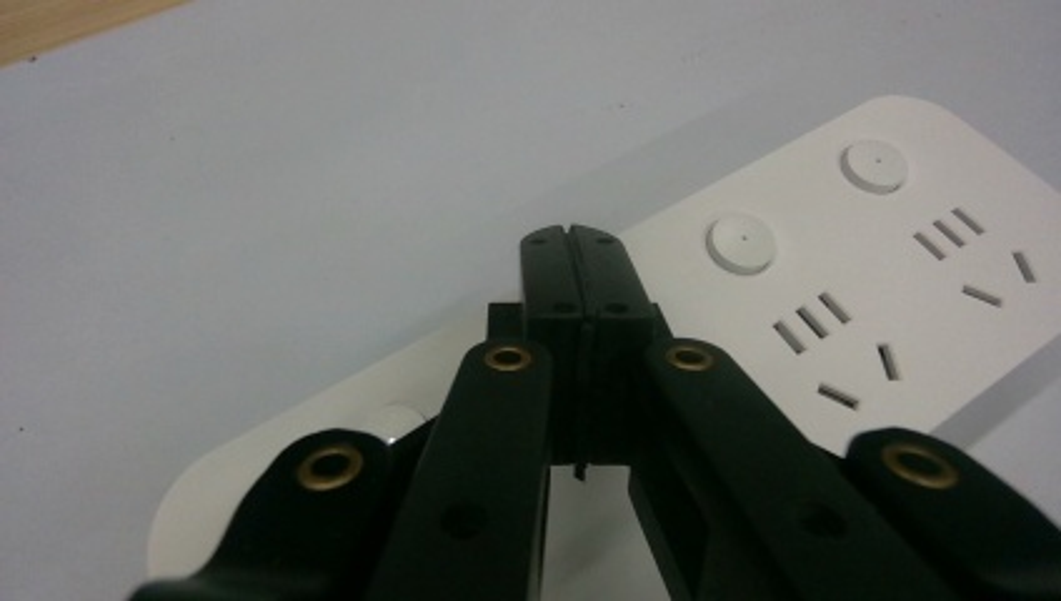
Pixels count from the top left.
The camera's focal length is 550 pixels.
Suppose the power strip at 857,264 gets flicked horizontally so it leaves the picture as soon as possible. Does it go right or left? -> Right.
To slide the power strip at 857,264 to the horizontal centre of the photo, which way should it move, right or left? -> Left.
